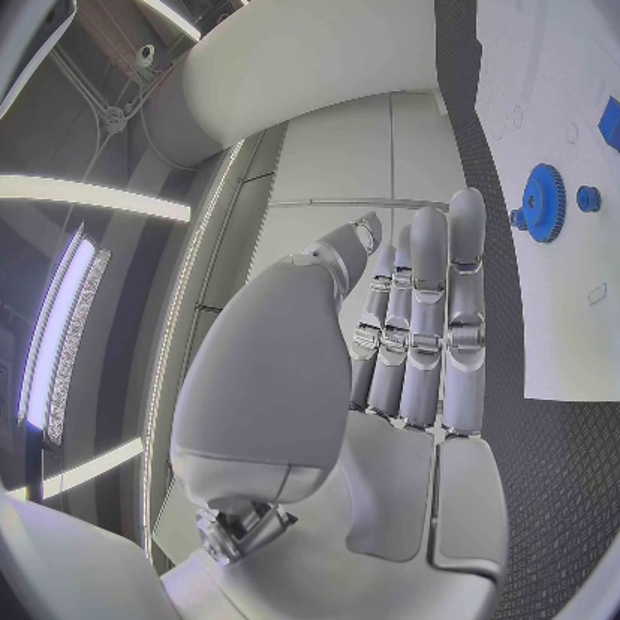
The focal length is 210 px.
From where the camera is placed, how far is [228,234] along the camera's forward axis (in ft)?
6.170

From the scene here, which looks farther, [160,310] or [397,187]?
[160,310]

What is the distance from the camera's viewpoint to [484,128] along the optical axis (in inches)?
7.64

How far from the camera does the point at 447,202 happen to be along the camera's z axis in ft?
2.733

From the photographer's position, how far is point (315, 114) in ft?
4.372

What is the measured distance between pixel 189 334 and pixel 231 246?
75.6 centimetres

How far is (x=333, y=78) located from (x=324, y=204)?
0.609 m

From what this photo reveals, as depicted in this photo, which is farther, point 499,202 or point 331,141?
point 331,141

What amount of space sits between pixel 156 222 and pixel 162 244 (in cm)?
16.3

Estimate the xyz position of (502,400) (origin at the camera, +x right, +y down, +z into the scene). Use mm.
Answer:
(264, 108, 195)

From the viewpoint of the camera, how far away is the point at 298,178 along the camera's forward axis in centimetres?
130.0

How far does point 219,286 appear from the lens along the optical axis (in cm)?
180.5

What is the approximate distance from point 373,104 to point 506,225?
56.24 inches

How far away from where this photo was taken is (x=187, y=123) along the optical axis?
1143mm

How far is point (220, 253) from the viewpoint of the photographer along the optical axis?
73.81 inches

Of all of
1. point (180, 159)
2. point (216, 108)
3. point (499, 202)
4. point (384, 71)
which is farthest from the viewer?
point (180, 159)

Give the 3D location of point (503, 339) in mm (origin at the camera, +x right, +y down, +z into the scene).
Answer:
(268, 38, 203)

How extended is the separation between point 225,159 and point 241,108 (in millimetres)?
611

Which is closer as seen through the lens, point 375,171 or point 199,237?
point 375,171

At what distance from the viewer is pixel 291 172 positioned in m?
1.340

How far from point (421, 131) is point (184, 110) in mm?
1632

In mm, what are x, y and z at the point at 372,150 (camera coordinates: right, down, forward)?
(374, -789, 1067)

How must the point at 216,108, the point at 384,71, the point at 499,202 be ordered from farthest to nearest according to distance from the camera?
the point at 216,108, the point at 384,71, the point at 499,202
